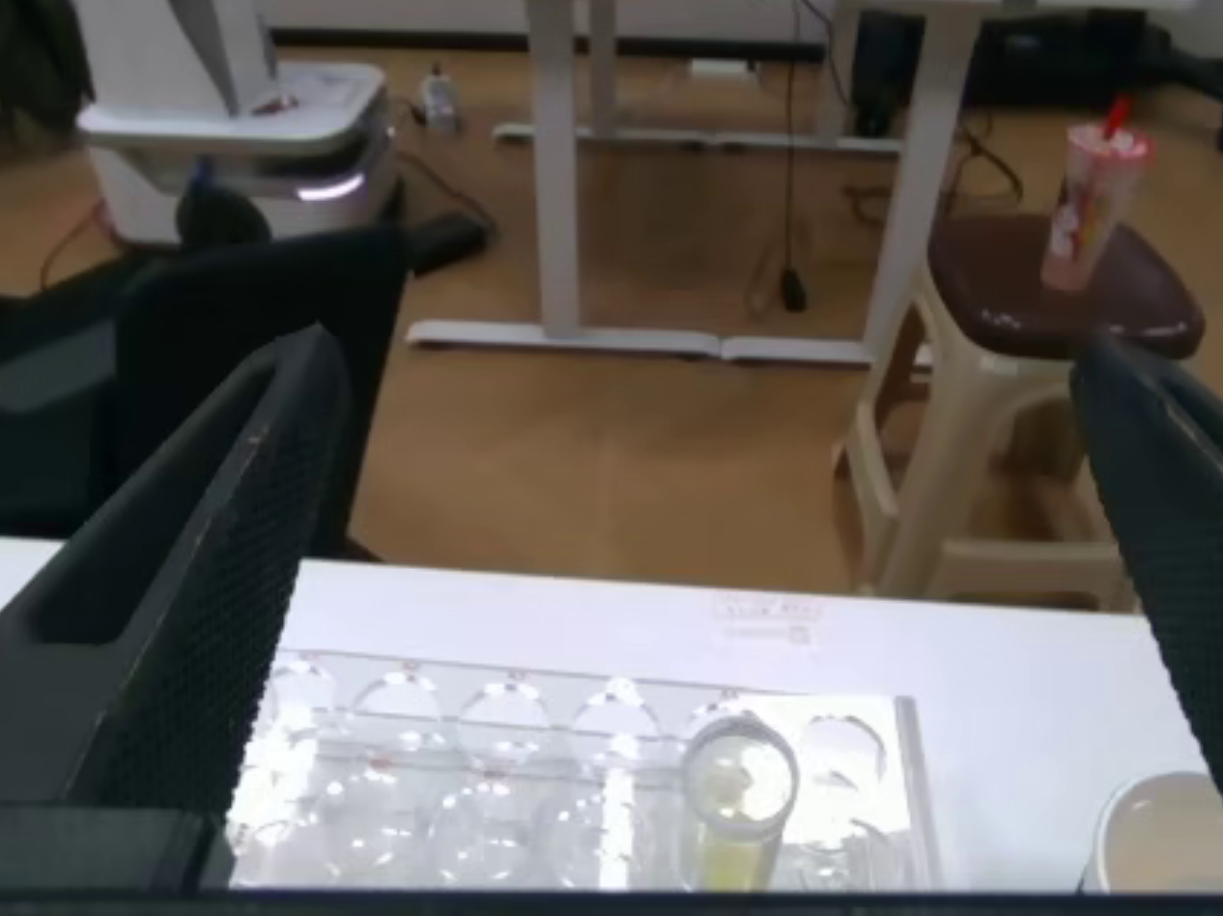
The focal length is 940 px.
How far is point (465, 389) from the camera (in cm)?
170.5
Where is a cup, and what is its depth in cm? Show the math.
Pixel: (1105, 160)
Edges: (1080, 292), (1112, 135)
Apparent size = √((1112 − 1080)² + (292 − 135)²) = 160 px
Actual size ≈ 18.3 cm
Depth = focal length × actual size ÷ apparent size = 940 × 18.3 ÷ 160 = 107.5 cm
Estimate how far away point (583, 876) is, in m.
0.33
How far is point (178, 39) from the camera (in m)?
1.78
